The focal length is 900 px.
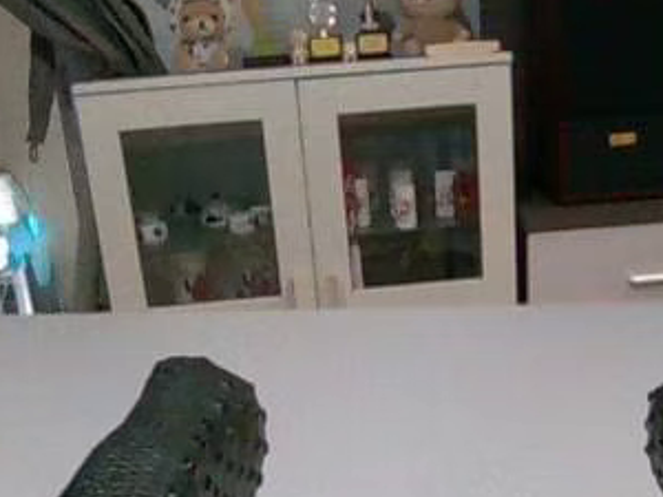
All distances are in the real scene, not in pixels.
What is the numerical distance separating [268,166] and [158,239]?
0.190m

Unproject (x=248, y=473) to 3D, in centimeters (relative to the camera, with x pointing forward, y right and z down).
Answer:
(9.9, -0.9, 2.5)

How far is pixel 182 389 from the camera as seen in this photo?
9.2cm

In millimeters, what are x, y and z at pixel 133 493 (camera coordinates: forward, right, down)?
(71, -16, 20)

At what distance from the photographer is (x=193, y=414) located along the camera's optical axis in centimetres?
8.7

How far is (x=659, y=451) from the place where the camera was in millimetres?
102

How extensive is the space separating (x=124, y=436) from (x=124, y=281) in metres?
1.215

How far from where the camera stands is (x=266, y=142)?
121.8cm

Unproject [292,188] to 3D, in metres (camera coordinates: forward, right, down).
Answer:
(1.229, -0.050, -0.079)

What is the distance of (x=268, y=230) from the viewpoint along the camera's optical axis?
4.110ft

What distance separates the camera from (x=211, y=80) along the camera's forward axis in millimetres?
1207

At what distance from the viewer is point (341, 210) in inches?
48.45

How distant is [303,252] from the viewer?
124.5 cm

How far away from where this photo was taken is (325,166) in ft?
4.004
